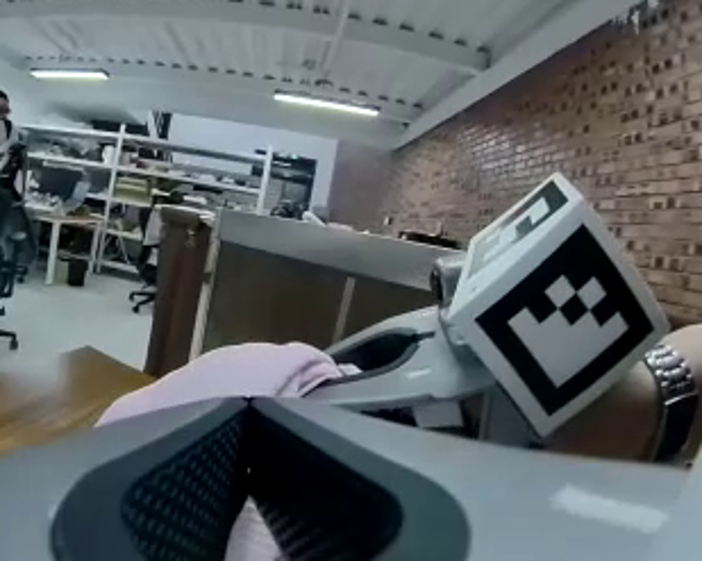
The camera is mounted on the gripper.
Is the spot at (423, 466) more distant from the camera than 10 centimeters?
no
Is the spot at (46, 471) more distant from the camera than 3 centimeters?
yes
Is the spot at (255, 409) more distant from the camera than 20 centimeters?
no
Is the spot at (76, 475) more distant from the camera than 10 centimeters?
no
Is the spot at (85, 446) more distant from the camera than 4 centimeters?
yes
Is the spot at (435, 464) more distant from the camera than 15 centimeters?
no
